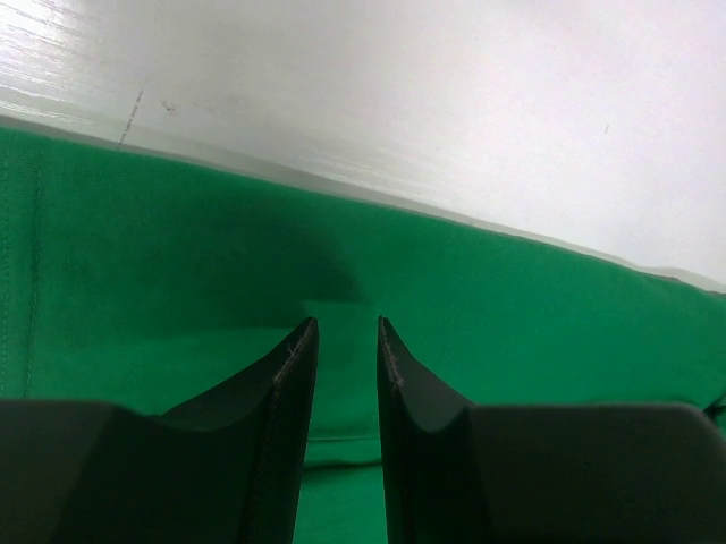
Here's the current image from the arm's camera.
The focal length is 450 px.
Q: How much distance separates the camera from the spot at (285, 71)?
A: 119mm
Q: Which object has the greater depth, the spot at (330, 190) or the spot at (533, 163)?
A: the spot at (533, 163)
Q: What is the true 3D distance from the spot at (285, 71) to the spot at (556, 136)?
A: 105mm
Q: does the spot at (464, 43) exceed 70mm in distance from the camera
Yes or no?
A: yes
